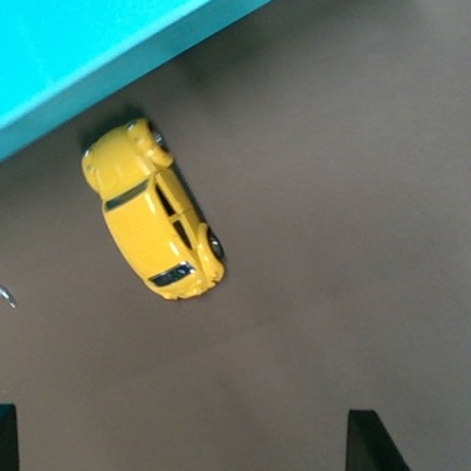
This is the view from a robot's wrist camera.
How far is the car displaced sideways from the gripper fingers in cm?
left: 2.1

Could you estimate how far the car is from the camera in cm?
30.7

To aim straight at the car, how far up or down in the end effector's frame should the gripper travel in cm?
up: 4.7

